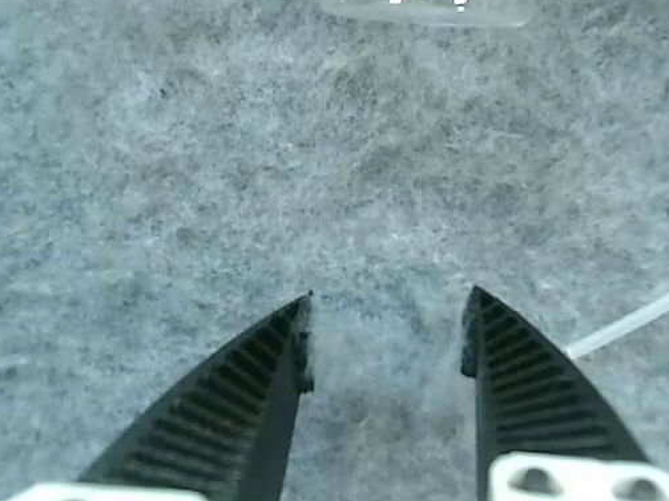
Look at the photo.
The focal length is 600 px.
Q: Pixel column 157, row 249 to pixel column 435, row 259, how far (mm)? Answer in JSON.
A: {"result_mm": 64}
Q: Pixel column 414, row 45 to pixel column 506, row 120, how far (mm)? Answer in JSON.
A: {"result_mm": 27}
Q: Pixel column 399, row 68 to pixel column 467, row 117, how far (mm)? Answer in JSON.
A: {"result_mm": 19}
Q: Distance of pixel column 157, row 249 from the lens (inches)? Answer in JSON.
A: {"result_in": 5.6}
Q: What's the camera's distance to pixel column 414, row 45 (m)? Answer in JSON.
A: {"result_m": 0.135}
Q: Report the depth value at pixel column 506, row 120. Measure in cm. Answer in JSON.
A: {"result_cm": 13.2}
